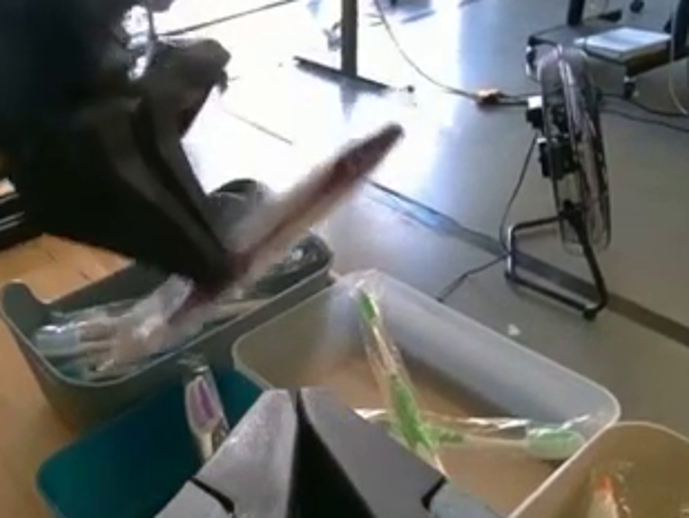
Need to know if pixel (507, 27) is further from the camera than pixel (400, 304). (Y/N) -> Y
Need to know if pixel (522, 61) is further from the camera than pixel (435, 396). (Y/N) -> Y
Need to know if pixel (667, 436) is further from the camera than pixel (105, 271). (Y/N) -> N
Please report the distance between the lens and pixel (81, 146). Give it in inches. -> Roughly 9.5in from the viewpoint.
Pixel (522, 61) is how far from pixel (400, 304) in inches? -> Straight line: 131.7in.
